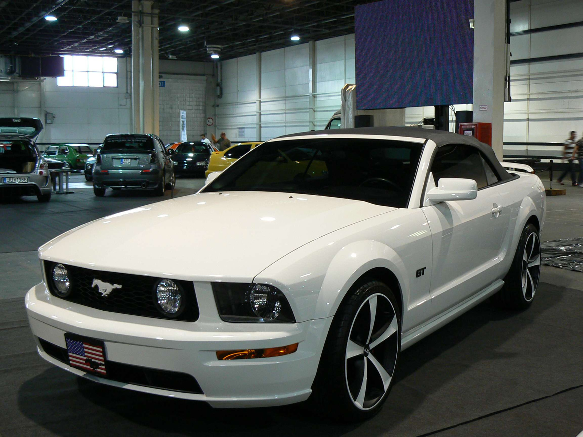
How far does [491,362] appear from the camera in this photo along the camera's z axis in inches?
138

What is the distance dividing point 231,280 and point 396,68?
15.0 m

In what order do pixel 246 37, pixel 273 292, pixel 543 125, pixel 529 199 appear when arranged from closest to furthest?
pixel 273 292 → pixel 529 199 → pixel 543 125 → pixel 246 37

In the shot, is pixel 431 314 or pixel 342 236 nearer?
pixel 342 236

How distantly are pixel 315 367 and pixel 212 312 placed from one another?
464mm

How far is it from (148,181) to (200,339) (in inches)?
477

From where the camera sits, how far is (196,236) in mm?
2650

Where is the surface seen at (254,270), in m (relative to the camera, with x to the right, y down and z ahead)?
(-0.14, 0.20, 2.30)

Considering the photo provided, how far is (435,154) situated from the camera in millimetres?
3617

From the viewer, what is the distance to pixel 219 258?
240cm

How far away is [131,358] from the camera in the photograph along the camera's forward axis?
2334 mm

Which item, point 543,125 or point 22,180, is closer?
point 22,180

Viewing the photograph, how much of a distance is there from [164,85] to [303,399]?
3866 cm

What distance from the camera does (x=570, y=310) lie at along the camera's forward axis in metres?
4.61

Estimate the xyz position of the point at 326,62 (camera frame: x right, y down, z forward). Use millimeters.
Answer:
(1829, -8207, 32000)

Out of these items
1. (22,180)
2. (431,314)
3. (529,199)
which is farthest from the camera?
(22,180)

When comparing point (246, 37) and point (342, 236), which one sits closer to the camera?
point (342, 236)

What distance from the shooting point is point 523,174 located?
504 cm

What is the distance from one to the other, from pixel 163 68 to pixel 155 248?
128 feet

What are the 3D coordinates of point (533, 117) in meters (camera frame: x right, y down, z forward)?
(9.25, -3.88, 23.27)

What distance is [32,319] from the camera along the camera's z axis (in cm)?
271

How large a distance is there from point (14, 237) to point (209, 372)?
271 inches

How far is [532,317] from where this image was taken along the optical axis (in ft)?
14.4
